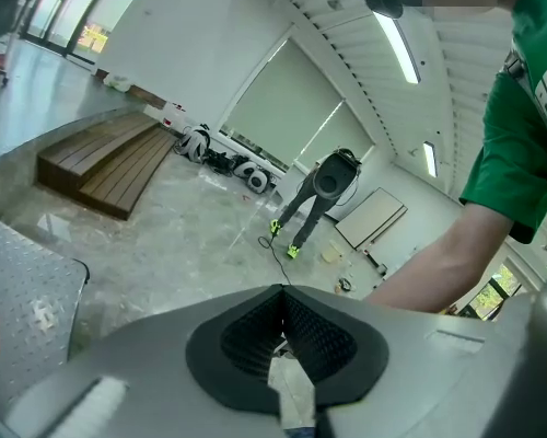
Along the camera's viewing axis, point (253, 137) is 291cm out.
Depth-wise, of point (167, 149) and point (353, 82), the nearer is point (167, 149).
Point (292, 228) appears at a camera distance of 248cm.
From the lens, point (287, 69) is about 221cm away.
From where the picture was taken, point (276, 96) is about 251cm away.
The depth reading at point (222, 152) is 273cm.
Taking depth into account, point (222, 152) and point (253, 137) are 66cm apart.
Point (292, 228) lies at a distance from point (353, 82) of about 314cm.
